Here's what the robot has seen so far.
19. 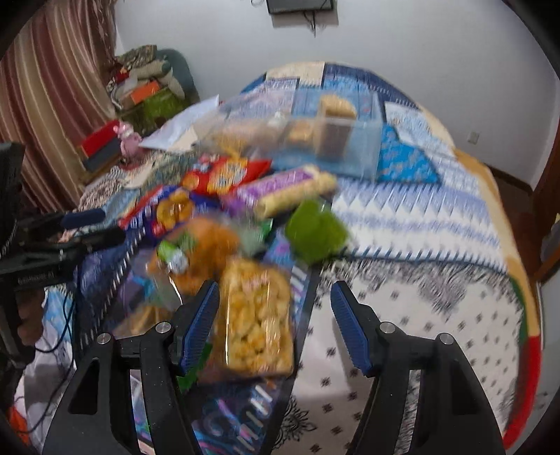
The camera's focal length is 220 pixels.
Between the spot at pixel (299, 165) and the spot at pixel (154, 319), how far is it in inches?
9.1 in
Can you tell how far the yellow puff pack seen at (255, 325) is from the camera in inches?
4.5 in
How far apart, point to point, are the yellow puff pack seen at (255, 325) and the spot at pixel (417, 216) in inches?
7.5 in
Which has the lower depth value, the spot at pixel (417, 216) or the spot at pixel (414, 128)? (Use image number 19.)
the spot at pixel (417, 216)
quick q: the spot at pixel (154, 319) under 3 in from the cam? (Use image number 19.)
no
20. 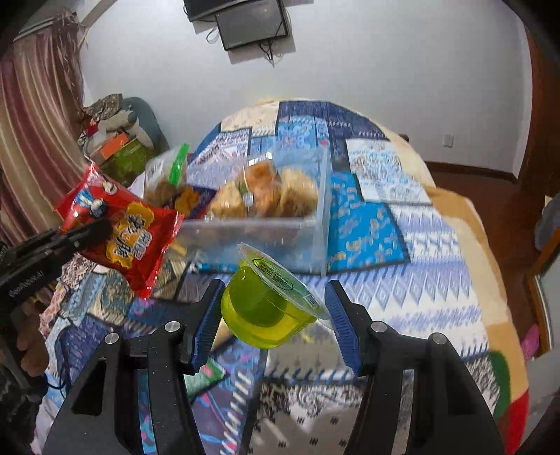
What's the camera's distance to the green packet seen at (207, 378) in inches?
5.9 in
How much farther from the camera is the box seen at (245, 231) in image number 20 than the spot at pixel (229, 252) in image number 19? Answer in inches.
2.2 in
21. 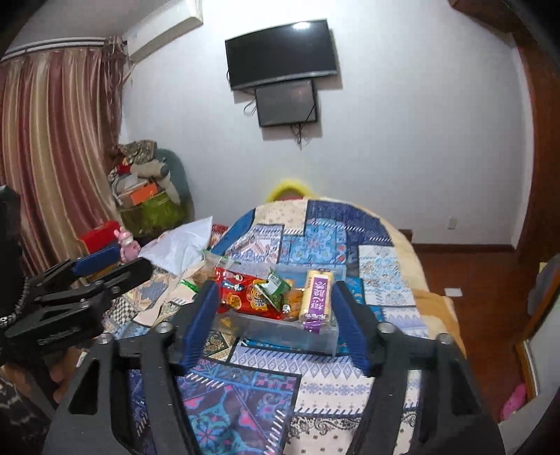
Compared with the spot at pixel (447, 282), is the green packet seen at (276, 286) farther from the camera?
no
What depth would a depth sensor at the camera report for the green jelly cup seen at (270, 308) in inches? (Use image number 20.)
4.0 in
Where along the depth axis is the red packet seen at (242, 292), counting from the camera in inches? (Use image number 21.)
13.7 in
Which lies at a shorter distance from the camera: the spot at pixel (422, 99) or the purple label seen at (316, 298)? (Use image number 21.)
the purple label seen at (316, 298)
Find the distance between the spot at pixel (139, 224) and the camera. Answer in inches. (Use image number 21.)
59.6 in
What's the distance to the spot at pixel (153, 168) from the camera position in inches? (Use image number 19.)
14.6 in
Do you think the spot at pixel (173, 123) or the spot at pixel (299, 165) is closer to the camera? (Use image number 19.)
the spot at pixel (299, 165)
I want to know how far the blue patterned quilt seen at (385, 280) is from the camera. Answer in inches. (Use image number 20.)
7.5 in
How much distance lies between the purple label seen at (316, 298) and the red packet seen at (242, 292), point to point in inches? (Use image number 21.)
4.9 in
